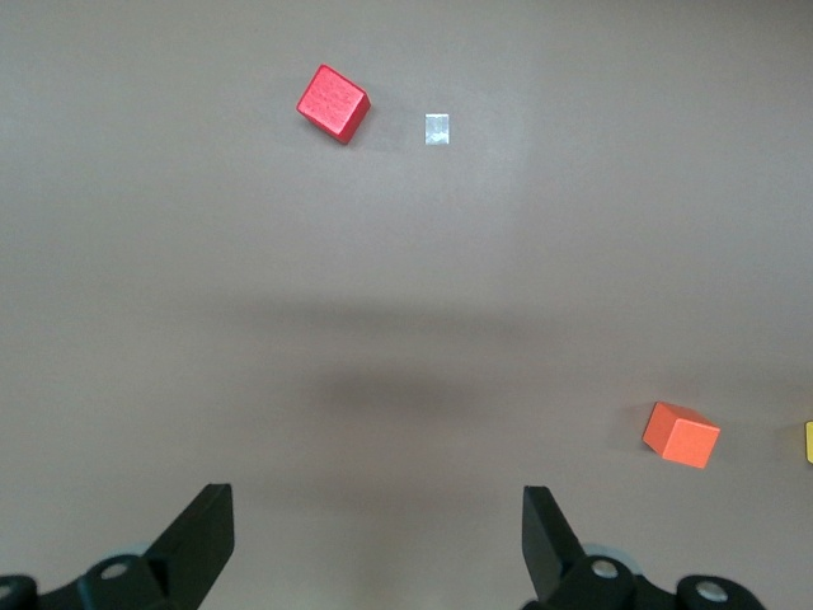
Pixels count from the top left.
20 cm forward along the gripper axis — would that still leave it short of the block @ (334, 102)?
yep
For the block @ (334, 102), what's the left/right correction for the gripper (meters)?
left: 0.06 m
